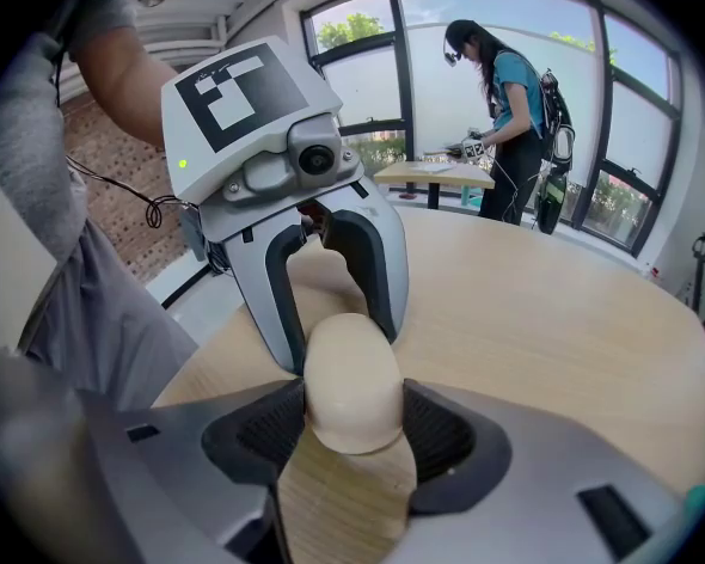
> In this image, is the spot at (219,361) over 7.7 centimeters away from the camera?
yes
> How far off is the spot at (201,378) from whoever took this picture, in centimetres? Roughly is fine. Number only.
13
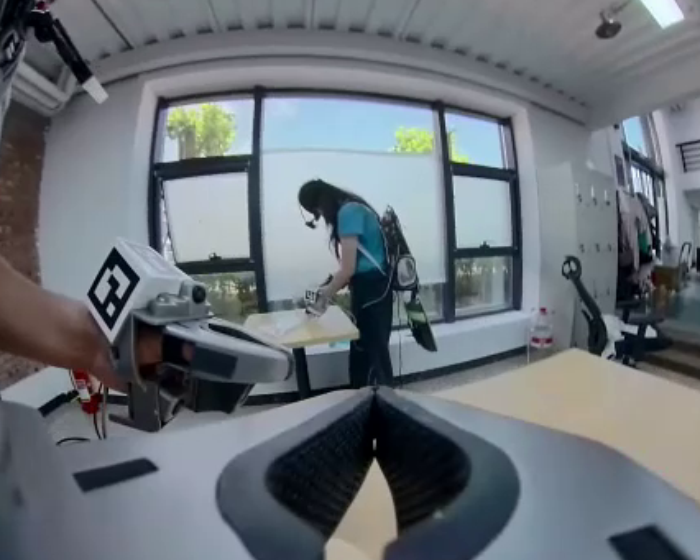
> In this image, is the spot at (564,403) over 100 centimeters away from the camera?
no
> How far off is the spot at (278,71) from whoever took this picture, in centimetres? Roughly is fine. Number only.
160
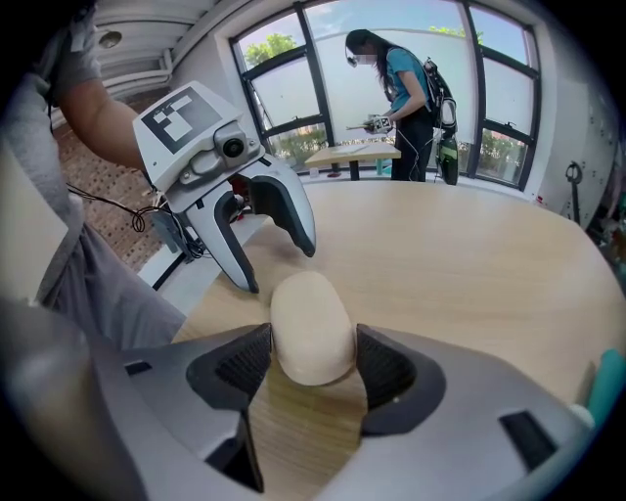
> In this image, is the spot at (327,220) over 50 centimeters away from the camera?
no
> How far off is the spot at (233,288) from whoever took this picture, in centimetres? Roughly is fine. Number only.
17
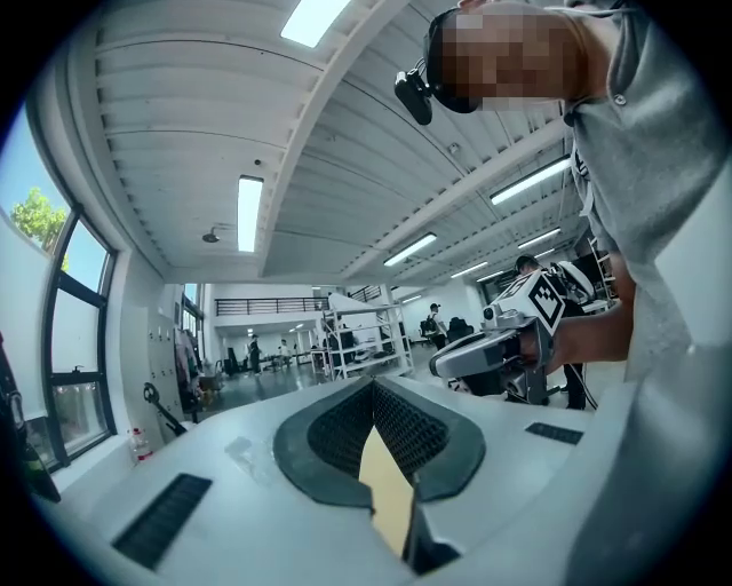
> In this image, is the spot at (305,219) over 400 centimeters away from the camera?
no
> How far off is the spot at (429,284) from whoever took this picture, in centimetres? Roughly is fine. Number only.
499
